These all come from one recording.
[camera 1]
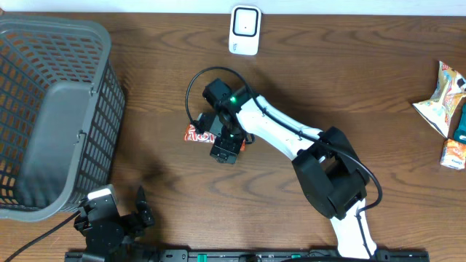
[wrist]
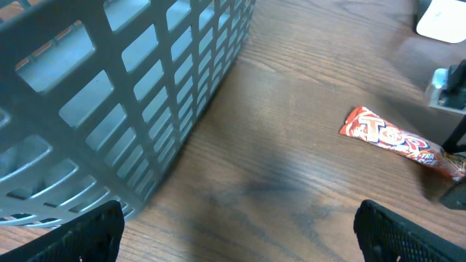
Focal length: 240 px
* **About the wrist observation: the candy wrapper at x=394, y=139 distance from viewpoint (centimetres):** 30
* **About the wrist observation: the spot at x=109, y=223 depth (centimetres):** 9
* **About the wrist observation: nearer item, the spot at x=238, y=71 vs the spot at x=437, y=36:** spot at x=238, y=71
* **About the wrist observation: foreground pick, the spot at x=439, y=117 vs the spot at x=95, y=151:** spot at x=95, y=151
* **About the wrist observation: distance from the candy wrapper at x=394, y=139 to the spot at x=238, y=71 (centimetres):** 23
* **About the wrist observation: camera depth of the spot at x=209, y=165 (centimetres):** 29
